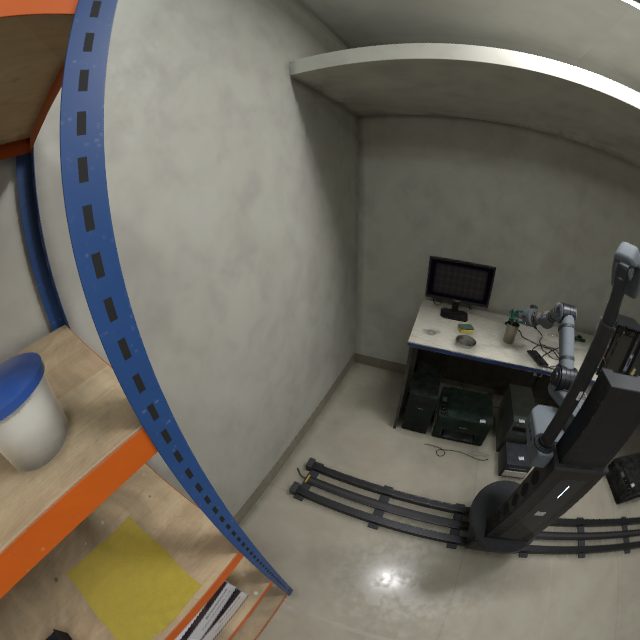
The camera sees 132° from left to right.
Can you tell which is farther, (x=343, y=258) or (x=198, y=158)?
(x=343, y=258)

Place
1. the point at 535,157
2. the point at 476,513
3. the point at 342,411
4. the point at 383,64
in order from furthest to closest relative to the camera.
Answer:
1. the point at 342,411
2. the point at 535,157
3. the point at 476,513
4. the point at 383,64

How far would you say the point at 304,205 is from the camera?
128.3 cm

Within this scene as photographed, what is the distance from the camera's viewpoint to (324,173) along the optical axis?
1.392 metres

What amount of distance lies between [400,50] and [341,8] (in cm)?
64.3

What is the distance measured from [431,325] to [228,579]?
166.8cm

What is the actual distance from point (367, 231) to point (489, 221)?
913 mm

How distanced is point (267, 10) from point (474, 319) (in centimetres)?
211.0

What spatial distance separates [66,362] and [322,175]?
1.431 m

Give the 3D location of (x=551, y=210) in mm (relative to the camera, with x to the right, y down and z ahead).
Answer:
(1561, -738, 1313)

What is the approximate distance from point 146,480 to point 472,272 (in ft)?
6.257

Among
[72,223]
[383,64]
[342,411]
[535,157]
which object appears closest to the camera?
[72,223]

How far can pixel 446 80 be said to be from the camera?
820mm

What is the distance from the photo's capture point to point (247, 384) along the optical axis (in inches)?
45.18

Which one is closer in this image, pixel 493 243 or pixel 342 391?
pixel 493 243

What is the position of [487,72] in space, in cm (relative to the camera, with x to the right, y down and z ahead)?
(65.9, -97.3, 63.6)

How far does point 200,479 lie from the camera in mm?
307

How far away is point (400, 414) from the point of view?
1.951 meters

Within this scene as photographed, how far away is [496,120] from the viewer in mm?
1204

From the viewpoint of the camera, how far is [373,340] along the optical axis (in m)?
2.416

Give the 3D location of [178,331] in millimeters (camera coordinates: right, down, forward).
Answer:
(-430, 35, 771)

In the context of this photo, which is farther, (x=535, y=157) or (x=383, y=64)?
(x=535, y=157)

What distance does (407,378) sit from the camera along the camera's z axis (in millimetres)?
1689
